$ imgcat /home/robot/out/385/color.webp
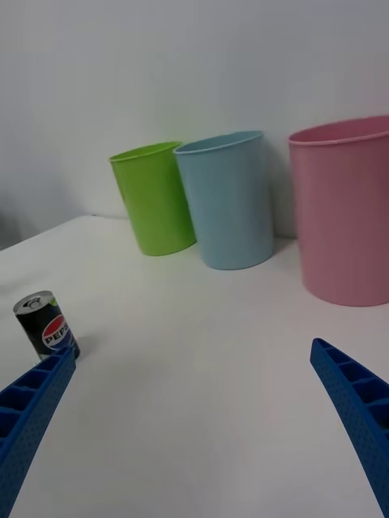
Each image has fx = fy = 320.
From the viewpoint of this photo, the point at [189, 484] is eleven inches away.
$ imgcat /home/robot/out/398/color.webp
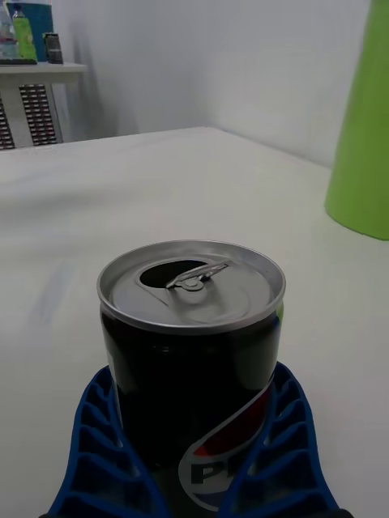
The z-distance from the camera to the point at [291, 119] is twenty-four inches.
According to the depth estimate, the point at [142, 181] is twenty inches from the camera.
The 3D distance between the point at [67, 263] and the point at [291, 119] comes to twenty-one inches.
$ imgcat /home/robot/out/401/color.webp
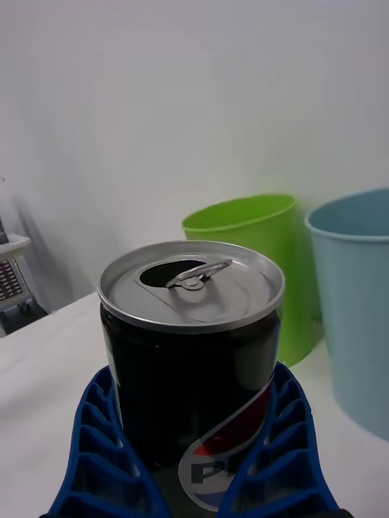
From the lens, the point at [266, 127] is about eighteen inches away.
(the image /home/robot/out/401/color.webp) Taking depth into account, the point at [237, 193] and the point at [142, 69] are twelve inches apart.
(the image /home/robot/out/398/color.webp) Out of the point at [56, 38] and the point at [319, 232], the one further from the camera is the point at [56, 38].
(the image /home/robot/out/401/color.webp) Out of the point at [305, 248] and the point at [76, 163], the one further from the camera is the point at [76, 163].
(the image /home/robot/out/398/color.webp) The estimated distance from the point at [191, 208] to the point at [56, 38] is forty-eight inches.
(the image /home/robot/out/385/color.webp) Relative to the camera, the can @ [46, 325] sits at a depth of sixteen inches.
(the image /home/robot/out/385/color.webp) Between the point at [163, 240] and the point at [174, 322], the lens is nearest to the point at [174, 322].
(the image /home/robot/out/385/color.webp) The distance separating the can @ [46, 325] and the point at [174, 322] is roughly seven inches.
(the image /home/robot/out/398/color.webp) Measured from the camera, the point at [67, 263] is twelve inches away.
